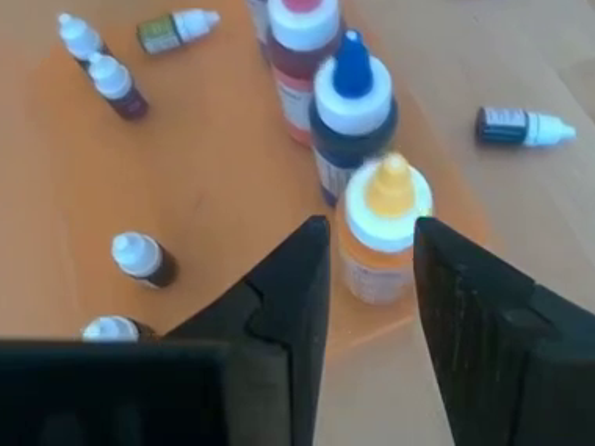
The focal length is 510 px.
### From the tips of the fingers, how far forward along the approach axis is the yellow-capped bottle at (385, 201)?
About 5cm.

